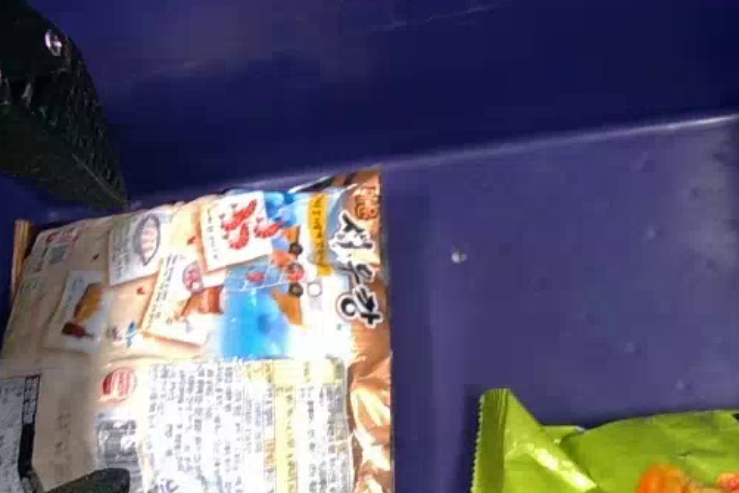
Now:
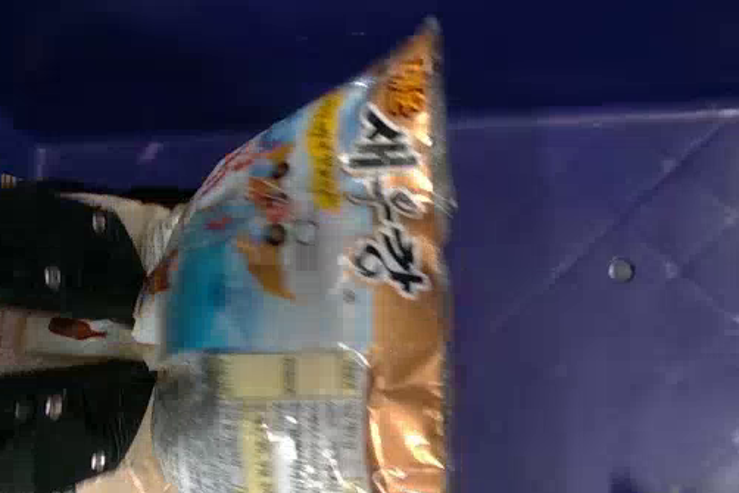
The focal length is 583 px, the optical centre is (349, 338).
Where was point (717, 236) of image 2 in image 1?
[518, 227]
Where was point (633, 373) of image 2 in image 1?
[472, 320]
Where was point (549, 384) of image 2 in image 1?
[418, 333]
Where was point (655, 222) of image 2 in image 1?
[478, 222]
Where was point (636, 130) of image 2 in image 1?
[462, 165]
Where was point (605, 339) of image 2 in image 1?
[452, 300]
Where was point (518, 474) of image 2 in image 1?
[402, 396]
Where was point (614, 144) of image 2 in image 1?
[449, 176]
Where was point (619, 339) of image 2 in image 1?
[461, 299]
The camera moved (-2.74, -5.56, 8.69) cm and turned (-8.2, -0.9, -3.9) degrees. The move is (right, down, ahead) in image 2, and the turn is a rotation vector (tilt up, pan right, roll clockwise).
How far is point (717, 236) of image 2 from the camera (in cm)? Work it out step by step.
Same point in image 1: (518, 227)
Lens distortion: small
Without the rotation = (518, 227) rotated by (8.2, 0.9, 3.9) degrees = (545, 150)
Disparity in x = 545 - 717 = -172 px
Pixels from centre = 545 - 349 = 196 px
Depth = (focal length · move right - pixels from centre · move ahead) / disparity = (583 · (-2.74) - 196 · 8.69) / (-172) = (-1597.42 - 1703.24) / (-172) = -3300.66 / (-172) = 19.2 cm
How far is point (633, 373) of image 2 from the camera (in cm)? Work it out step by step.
Same point in image 1: (472, 320)
Lens distortion: small
Without the rotation = (472, 320) rotated by (8.2, 0.9, 3.9) degrees = (487, 244)
Disparity in x = 487 - 633 = -146 px
Pixels from centre = 487 - 349 = 138 px
Depth = (focal length · move right - pixels from centre · move ahead) / disparity = (583 · (-2.74) - 138 · 8.69) / (-146) = (-1597.42 - 1199.22) / (-146) = -2796.64 / (-146) = 19.2 cm
